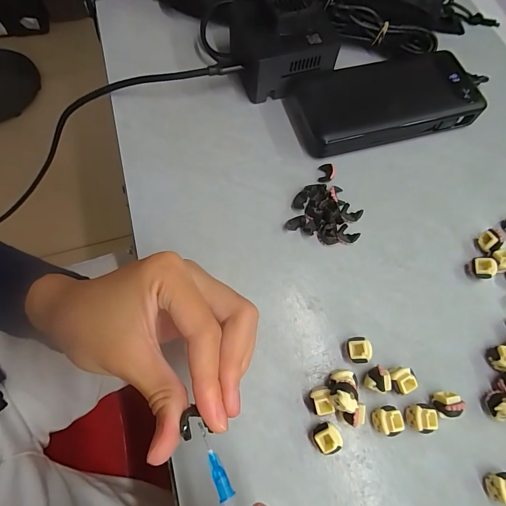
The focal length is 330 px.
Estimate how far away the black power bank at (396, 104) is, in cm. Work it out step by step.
Endpoints: (290, 123), (474, 82)
Physical span ≈ 16.4 cm
Apparent span = sqrt((474 - 290)^2 + (123 - 82)^2) = 189 px
Distance from the camera = focal length * physical span / apparent span = 330 * 16.4 / 189 = 28.6 cm
